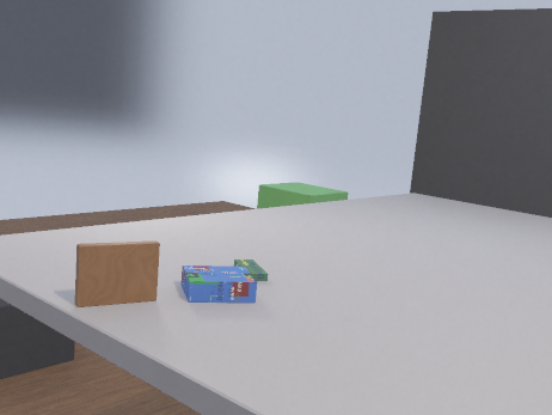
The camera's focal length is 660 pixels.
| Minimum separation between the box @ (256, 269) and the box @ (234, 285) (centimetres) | 2.6 |
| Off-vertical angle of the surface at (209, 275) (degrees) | 89 |
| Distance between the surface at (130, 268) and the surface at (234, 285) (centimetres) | 12.7 |
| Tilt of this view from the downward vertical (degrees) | 80 |
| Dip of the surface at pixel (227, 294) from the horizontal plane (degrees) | 90 |
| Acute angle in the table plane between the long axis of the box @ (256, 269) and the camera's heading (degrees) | 19 |
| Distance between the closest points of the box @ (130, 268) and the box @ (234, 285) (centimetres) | 3.7 |
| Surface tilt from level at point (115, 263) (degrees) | 90 |
